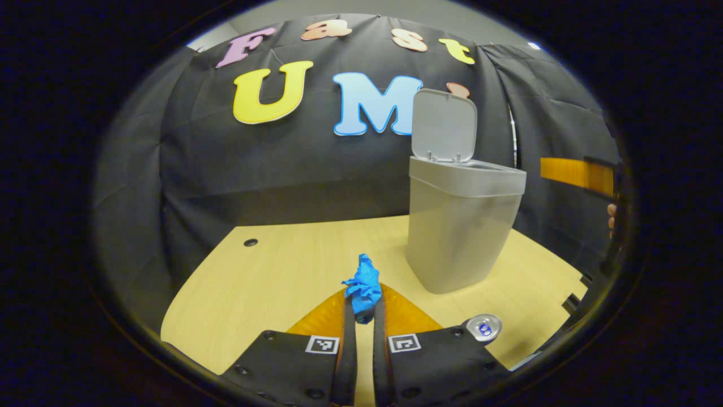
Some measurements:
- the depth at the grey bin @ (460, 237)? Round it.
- 27 centimetres
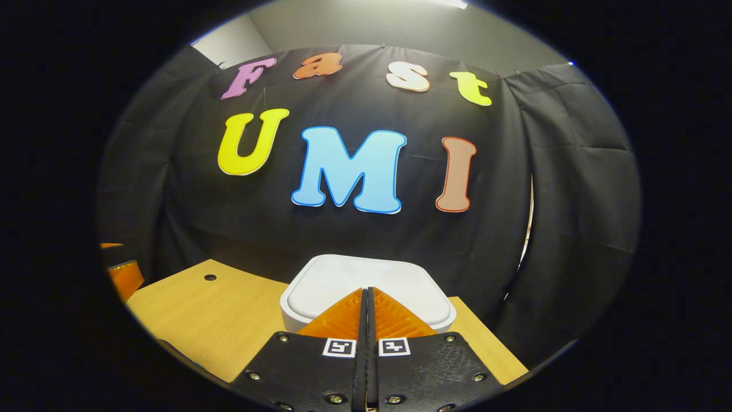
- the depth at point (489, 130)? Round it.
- 57 centimetres
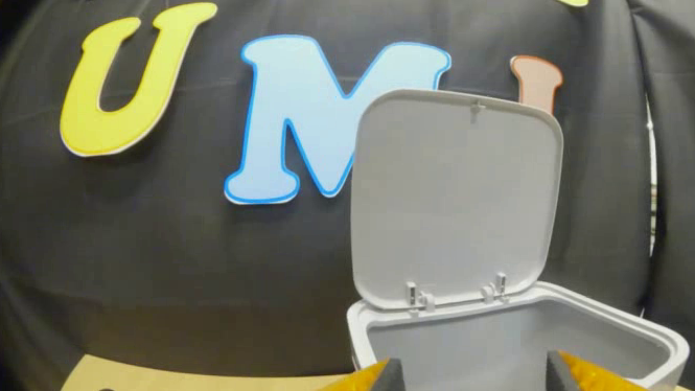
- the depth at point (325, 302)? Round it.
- 60 centimetres
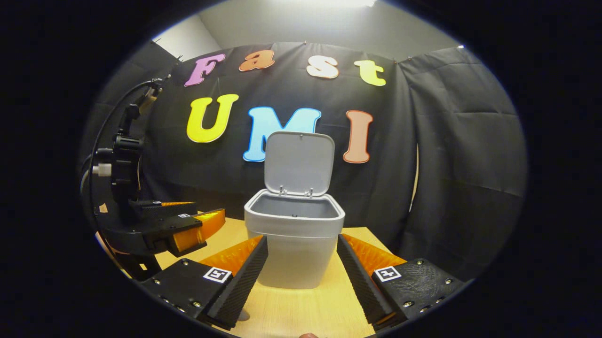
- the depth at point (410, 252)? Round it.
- 56 centimetres
